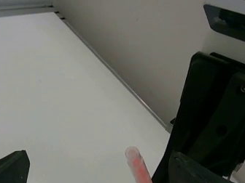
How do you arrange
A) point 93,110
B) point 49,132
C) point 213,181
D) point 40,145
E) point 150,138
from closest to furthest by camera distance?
point 213,181
point 40,145
point 49,132
point 93,110
point 150,138

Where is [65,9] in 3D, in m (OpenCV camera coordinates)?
(-0.201, -0.287, 1.022)

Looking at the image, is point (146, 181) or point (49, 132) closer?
point (146, 181)

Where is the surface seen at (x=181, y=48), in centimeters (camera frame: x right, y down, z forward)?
(17.8, -12.6, 88.8)

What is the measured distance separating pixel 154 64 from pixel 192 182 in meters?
0.846

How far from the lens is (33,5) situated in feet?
3.062

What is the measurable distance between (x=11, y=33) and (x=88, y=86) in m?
0.239

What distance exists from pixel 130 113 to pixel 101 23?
1.135ft

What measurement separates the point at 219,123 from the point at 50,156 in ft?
1.338

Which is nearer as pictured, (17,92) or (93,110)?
(17,92)

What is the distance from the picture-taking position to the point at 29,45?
0.744 m

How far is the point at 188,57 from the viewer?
88.5 centimetres

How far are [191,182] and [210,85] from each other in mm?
130

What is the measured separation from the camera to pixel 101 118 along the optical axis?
0.724m

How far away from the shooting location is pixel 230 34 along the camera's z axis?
0.223m

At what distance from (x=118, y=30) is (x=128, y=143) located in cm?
41.0

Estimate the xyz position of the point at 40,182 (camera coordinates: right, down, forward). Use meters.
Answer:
(-0.149, 0.164, 0.497)

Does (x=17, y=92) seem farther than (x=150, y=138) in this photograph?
No

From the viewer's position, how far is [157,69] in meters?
0.942

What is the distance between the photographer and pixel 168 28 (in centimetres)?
88.7

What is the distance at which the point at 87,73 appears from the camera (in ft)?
2.697

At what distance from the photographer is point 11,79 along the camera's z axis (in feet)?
2.048

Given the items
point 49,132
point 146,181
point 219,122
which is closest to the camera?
point 146,181
